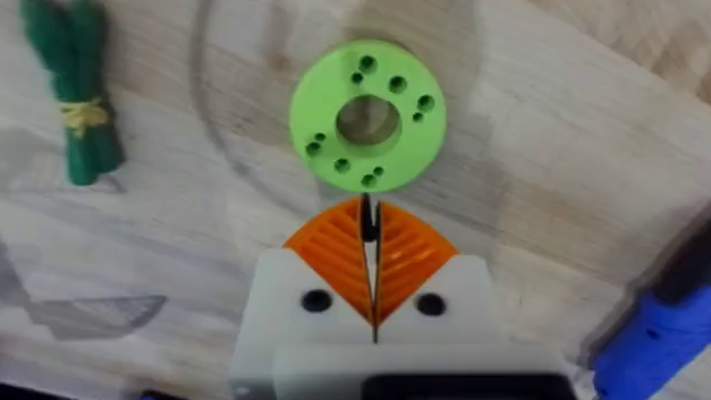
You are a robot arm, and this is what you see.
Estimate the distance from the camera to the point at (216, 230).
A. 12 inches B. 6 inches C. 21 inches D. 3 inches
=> A
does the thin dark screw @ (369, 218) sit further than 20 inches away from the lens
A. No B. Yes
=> A
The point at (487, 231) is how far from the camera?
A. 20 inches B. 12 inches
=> B
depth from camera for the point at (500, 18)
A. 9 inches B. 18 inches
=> A
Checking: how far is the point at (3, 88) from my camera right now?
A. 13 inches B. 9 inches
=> B
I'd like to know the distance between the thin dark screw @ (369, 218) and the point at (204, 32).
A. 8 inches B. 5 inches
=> B
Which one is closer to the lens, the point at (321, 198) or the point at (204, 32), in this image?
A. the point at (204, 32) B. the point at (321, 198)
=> A
